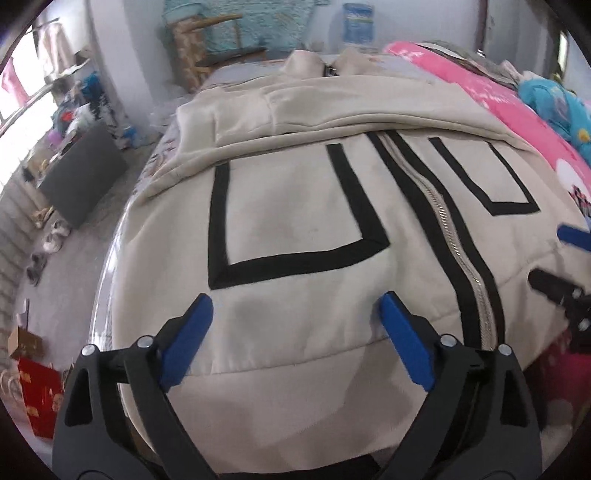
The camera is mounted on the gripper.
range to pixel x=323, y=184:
18 centimeters
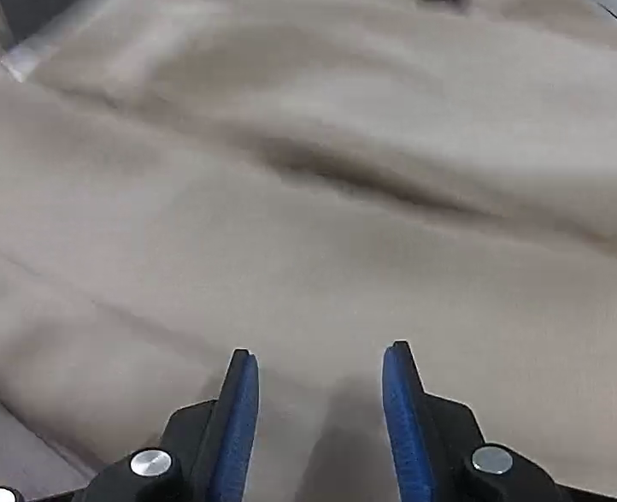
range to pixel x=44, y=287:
18 centimeters
